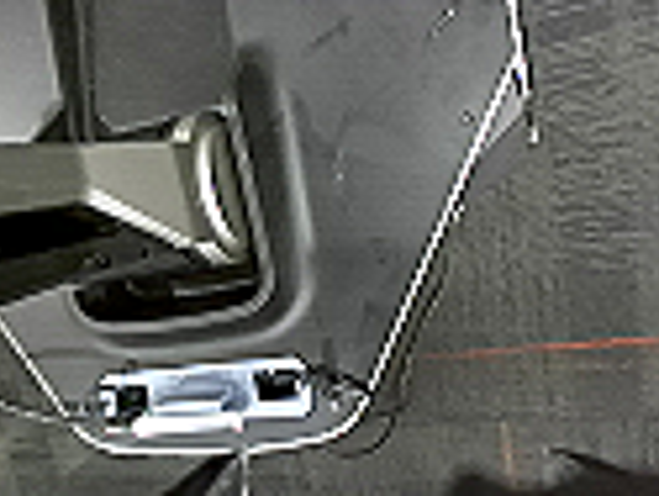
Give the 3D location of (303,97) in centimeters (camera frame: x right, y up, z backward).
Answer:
(-2.3, 12.9, -39.7)

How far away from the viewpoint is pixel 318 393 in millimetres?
414

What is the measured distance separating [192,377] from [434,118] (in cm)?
32.4

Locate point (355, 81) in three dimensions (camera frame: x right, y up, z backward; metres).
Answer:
(0.022, 0.139, -0.385)

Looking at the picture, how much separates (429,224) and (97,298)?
0.331 metres

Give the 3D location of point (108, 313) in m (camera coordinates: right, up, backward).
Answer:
(-0.219, -0.065, -0.451)

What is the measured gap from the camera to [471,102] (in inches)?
14.38

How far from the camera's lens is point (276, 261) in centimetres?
40.5

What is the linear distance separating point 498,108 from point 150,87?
0.331 meters

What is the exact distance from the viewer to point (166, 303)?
1.529 ft

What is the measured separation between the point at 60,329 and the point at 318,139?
13.25 inches

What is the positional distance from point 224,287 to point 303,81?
211 millimetres

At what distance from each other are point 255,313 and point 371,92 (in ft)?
0.710

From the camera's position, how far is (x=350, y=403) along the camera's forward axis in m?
0.409

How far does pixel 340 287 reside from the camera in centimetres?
40.3

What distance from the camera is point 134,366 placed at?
460 millimetres

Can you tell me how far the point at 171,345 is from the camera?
44.5 centimetres

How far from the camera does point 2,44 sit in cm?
46.9
